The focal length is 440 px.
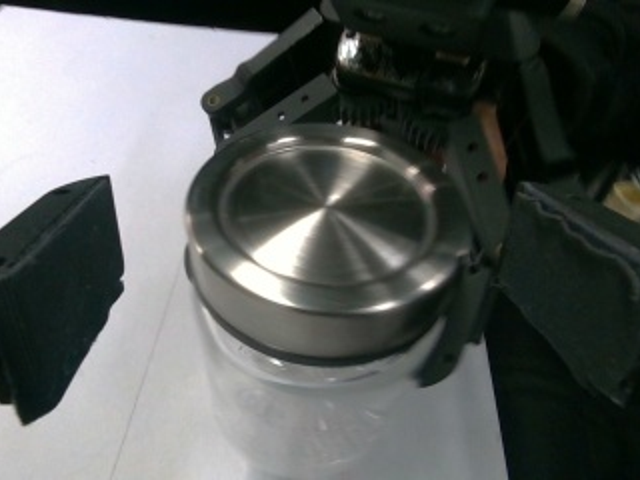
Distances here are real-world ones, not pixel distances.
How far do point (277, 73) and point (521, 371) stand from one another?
0.223 meters

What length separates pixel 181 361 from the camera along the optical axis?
0.821ft

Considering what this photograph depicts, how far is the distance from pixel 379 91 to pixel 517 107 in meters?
0.045

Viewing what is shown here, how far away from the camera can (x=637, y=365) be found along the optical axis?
67 mm

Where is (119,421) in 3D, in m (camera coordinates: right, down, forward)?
(-0.109, 0.098, 0.226)

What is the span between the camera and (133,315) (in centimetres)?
26.5

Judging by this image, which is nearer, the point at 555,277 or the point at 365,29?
the point at 555,277

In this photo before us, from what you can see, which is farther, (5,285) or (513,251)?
(513,251)

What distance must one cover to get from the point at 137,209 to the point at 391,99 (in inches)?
9.12

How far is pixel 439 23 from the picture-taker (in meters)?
0.114

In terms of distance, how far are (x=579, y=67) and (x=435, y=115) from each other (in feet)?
0.444

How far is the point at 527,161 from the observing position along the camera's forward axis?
144mm

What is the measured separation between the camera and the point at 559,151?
13.4 centimetres

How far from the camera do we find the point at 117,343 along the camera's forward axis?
0.253m

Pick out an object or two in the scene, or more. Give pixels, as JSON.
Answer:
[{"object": "clear glass jar", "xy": [301, 411]}]

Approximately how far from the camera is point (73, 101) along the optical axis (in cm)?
38.3

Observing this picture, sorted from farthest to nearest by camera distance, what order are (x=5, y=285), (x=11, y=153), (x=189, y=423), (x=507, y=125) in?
1. (x=11, y=153)
2. (x=189, y=423)
3. (x=507, y=125)
4. (x=5, y=285)

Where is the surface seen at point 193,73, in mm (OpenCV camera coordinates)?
(-129, -169, 428)
